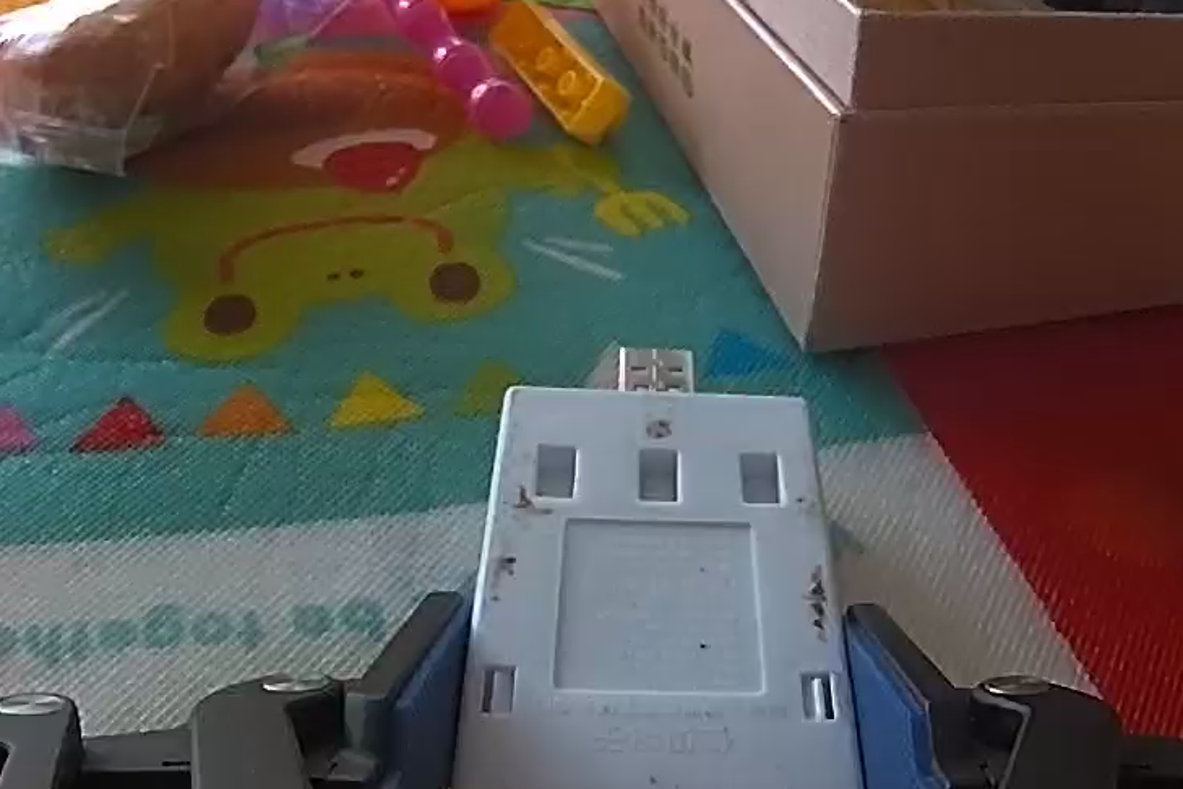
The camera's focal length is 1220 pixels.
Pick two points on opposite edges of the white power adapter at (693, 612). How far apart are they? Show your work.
True size ~ 4.4 cm
Opposite edges: (474, 612), (841, 612)
Size in the image = 841 - 474 = 367 px
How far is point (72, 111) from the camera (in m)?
0.242
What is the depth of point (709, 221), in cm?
26.6
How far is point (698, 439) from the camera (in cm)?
16.8
